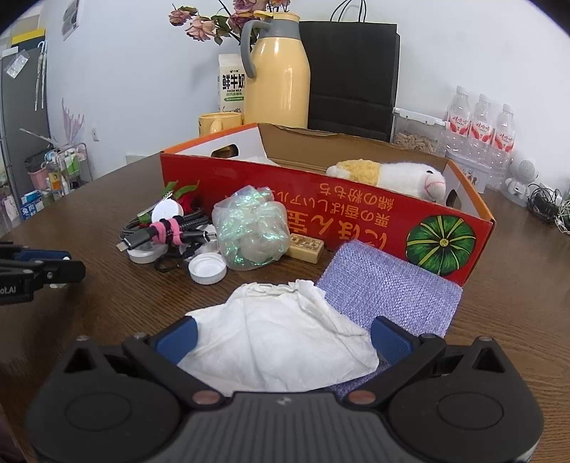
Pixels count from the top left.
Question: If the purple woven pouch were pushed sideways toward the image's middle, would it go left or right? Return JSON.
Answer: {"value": "left"}

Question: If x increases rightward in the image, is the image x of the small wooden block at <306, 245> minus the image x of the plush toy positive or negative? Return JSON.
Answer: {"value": "negative"}

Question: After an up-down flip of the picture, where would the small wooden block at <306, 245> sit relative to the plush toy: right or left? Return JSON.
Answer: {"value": "left"}

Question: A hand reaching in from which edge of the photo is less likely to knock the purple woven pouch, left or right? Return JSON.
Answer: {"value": "left"}

